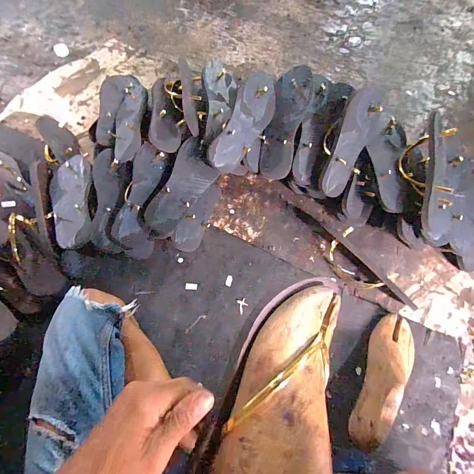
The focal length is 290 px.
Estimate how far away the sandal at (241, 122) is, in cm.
63.6
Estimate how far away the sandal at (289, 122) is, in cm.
67.7
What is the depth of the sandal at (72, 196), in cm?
63.4
